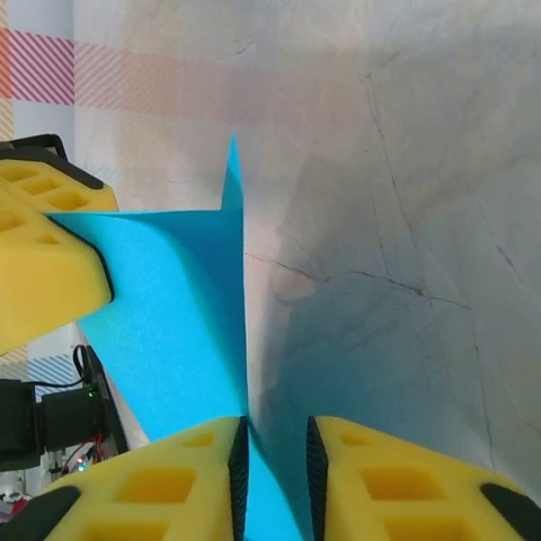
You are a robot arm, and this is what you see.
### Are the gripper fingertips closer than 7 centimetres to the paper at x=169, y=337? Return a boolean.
True

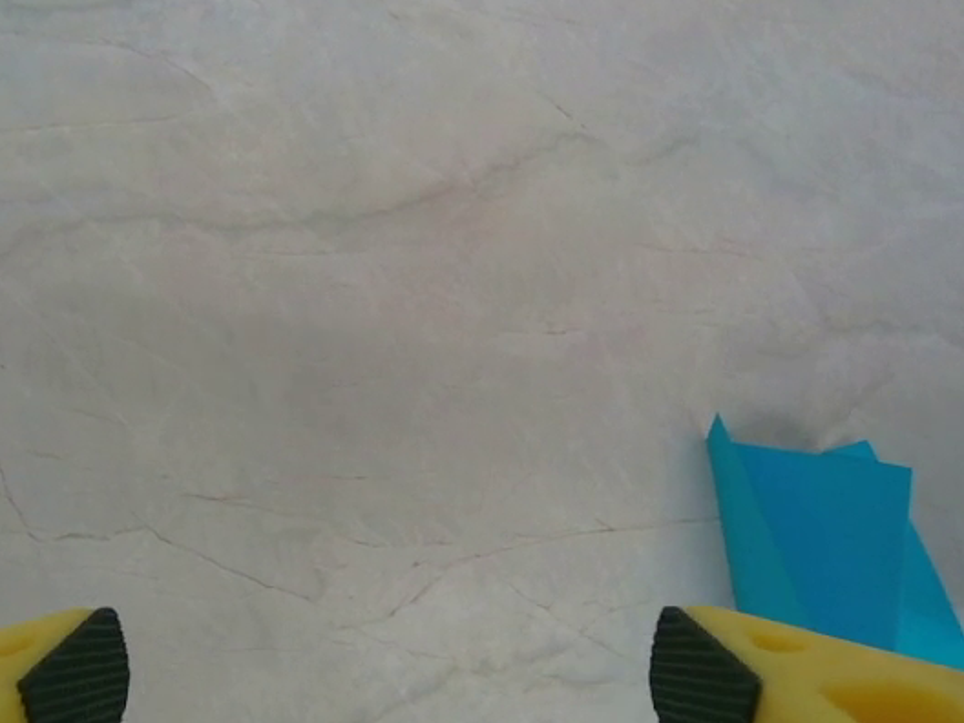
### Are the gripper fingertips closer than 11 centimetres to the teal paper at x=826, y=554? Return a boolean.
False

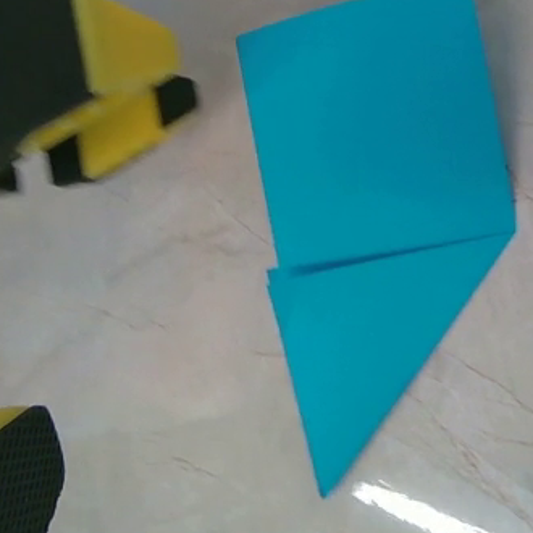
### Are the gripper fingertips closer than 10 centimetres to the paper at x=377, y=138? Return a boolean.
False

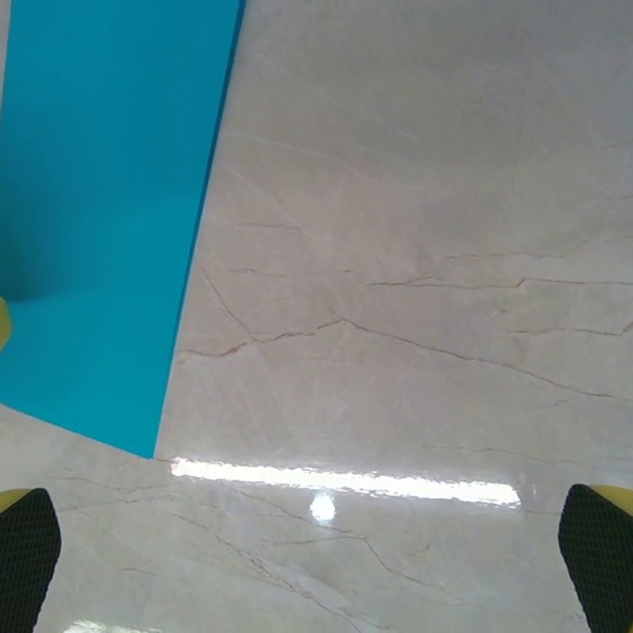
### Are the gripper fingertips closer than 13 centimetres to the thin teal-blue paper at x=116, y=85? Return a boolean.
False

